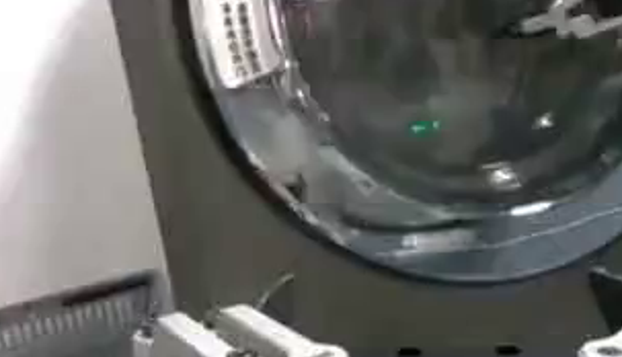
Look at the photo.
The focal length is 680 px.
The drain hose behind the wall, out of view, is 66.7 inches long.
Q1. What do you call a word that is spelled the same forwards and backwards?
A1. It is called a palindrome.

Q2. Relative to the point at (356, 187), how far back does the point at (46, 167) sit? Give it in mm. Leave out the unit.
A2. 958

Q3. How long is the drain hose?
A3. The drain hose is 66.7 inches long.

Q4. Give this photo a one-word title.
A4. Laundry

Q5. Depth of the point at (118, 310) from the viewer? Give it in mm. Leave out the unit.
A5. 1220

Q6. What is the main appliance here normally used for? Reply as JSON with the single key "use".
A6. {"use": "doing laundry"}

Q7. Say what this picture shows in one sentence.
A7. A blurry close-up shows the round glass door of a dark grey front-loading laundry machine, with pale gripper parts along the bottom edge.

